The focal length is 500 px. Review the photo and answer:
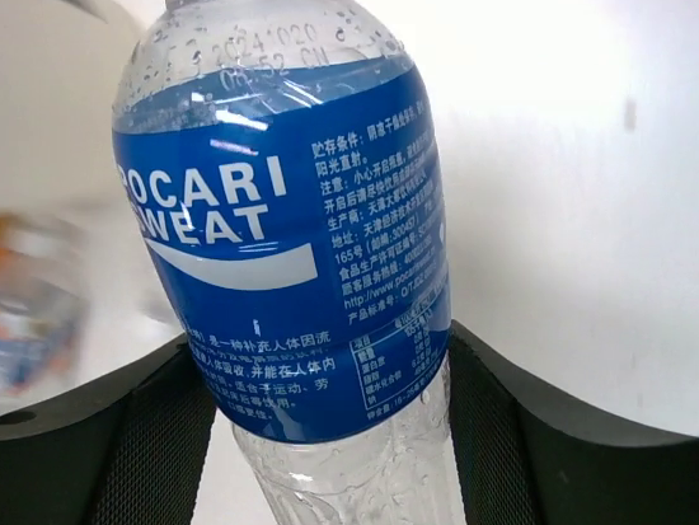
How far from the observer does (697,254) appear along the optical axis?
31.3 cm

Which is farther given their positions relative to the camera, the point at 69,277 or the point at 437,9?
the point at 69,277

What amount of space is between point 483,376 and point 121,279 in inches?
16.22

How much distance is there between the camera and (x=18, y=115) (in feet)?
1.482

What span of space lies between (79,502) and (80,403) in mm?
19

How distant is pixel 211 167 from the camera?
8.8cm

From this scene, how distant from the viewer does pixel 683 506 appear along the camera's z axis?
4.3 centimetres

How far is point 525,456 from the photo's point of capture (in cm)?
7.3

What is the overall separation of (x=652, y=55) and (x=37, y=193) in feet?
1.646

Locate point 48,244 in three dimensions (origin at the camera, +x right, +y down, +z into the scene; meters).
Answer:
(-0.273, -0.016, 0.452)

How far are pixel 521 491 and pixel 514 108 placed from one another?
0.306 meters

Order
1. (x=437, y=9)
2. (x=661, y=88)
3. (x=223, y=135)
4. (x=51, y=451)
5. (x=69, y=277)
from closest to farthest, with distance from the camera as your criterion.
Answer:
1. (x=51, y=451)
2. (x=223, y=135)
3. (x=661, y=88)
4. (x=437, y=9)
5. (x=69, y=277)

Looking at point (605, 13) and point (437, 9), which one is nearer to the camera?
point (605, 13)

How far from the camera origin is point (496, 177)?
342mm

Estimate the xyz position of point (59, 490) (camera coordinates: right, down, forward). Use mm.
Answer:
(-39, 31, 66)

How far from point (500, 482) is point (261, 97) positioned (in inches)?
3.13

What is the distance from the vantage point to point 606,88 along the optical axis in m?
0.317

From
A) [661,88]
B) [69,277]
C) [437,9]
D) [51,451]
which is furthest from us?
[69,277]

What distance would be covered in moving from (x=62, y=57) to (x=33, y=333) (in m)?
0.235

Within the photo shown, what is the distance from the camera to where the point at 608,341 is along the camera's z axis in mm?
334

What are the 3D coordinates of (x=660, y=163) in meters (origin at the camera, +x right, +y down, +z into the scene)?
(0.198, -0.063, 0.313)

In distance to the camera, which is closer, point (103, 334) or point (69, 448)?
point (69, 448)

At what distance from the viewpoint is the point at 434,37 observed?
0.343 m
